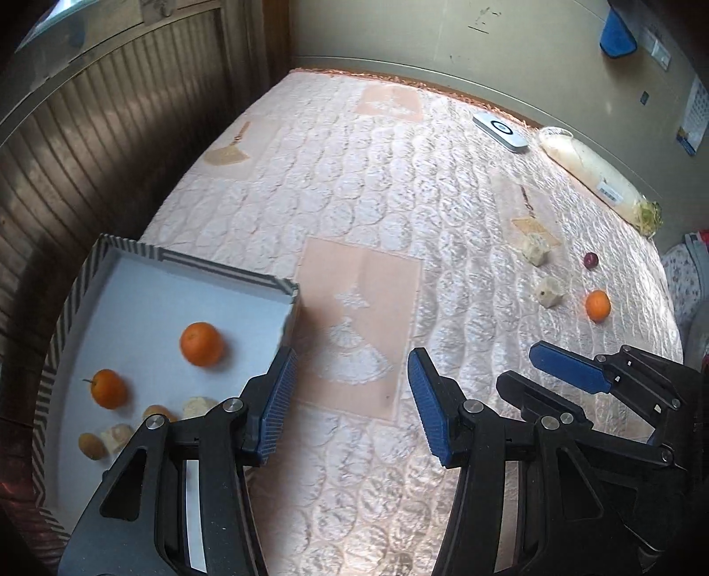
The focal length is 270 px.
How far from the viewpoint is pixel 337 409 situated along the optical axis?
0.174 meters

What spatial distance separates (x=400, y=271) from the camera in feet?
0.737

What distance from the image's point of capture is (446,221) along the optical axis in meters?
0.254

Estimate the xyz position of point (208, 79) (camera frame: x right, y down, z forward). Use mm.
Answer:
(-274, -405, 352)

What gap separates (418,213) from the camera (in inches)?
10.03

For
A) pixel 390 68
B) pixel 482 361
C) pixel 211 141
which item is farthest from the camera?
pixel 390 68

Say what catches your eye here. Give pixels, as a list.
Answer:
- bagged white radish (594, 175)
- ribbed metal shutter (89, 155)

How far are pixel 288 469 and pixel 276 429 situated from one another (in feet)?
0.338

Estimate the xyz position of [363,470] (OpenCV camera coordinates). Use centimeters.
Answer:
(0.8, 12.2, 15.5)

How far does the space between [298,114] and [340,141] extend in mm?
104

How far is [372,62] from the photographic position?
0.524 m

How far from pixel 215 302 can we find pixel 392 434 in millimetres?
167

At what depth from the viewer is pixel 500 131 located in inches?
13.27

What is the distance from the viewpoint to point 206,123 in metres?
0.412

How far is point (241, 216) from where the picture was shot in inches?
9.55

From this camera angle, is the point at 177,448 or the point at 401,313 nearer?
the point at 177,448

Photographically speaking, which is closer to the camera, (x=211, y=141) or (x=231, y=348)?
(x=231, y=348)

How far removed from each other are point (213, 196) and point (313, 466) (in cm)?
26.8
